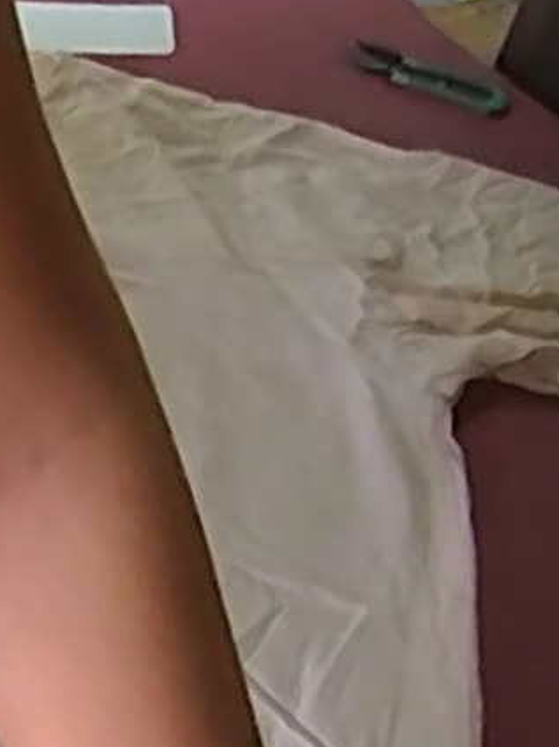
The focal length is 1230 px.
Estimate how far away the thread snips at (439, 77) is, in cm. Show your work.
Endpoints: (350, 51), (507, 108)
Physical size ≈ 9.9 cm
Size in the image = √((507 - 350)² + (108 - 51)²) = 167 px
Depth = focal length × physical size / size in the image = 1230 × 9.9 / 167 = 72.9 cm
